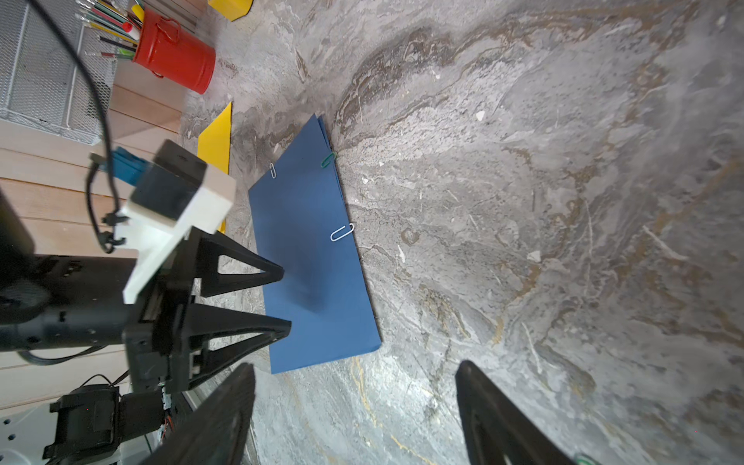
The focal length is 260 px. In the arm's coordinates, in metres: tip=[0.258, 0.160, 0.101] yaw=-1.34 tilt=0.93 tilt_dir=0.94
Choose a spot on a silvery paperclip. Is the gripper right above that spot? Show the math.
Silvery paperclip: pixel (343, 233)
Spot straight below the gripper: (454, 340)
Gap right in the image ≈ -0.096 m
Gap up in the image ≈ 0.074 m
Image right, in the arm's axes = (cos(yaw), sin(yaw)) = (cos(-1.34), sin(-1.34)) = (0.229, -0.973)
Image up, in the arm's axes = (-sin(yaw), cos(yaw)) = (0.973, 0.229)
Move = gap right * image right + gap up * image up = -0.096 * (0.229, -0.973) + 0.074 * (0.973, 0.229) = (0.050, 0.110) m
New position = tip + move = (0.258, 0.160) + (0.050, 0.110) = (0.308, 0.270) m
Distance to move = sqrt(0.050^2 + 0.110^2) = 0.121 m
Lined up (within 0.02 m)? 0.121 >= 0.02, so no
